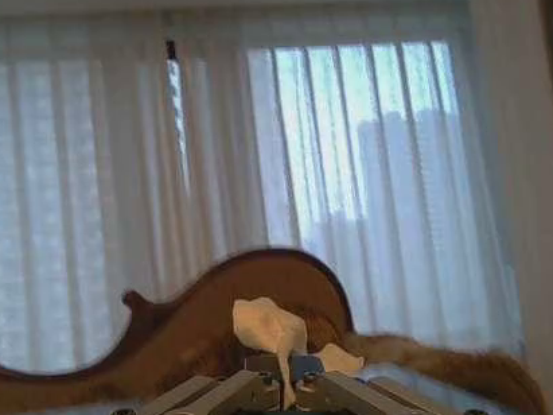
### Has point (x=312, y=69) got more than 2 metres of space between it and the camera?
Yes.

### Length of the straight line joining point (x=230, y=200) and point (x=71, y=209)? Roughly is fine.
Approx. 0.7 metres.

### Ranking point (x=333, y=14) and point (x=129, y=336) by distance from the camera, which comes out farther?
Point (x=333, y=14).

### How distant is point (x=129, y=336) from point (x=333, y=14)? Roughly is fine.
Approx. 1.9 metres.

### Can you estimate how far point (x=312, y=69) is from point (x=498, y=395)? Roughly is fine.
Approx. 2.0 metres.

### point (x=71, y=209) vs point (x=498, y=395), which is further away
Point (x=71, y=209).

